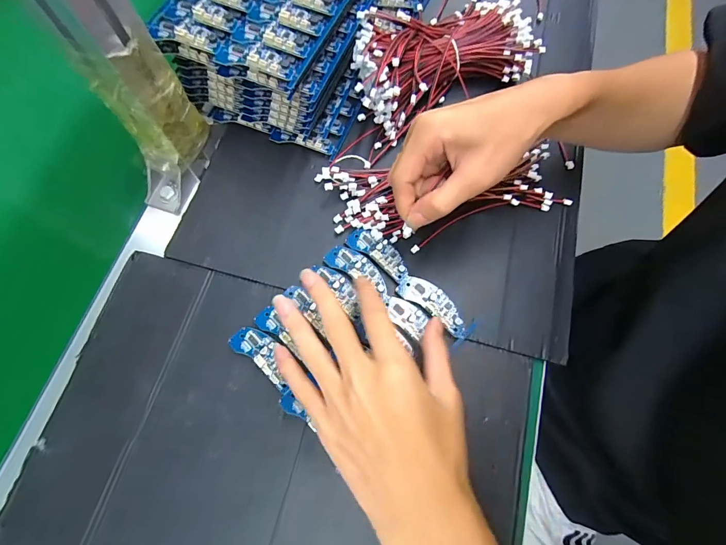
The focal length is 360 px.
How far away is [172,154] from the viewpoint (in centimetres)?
31.5

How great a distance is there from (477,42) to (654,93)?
0.580 ft

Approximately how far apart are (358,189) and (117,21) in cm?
20.3

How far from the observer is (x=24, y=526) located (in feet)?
0.840

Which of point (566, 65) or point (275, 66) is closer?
point (275, 66)

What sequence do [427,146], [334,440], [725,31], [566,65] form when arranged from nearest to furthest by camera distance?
1. [334,440]
2. [427,146]
3. [725,31]
4. [566,65]

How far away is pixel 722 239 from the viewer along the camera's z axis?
0.921 ft

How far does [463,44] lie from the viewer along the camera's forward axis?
375 millimetres

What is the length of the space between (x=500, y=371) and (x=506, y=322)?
4.4 centimetres

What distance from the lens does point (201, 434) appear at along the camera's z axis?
11.04 inches

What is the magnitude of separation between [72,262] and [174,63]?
686 mm

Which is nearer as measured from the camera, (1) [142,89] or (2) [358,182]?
(1) [142,89]

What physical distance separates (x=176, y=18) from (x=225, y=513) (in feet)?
1.291

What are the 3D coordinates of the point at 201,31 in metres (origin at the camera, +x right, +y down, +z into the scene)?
(-0.132, -0.197, 0.294)

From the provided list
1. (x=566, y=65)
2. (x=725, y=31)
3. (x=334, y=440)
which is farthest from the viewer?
(x=566, y=65)

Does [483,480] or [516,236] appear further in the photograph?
[516,236]

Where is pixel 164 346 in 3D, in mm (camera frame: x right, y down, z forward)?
(-167, 62, 302)

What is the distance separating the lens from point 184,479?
0.268 metres

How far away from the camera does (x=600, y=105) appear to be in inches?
10.33

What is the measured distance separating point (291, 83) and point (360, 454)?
27.3 cm

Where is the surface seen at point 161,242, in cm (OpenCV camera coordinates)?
(-18.6, -2.7, 33.2)

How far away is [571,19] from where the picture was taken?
0.499 metres

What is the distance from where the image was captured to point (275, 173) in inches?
14.31
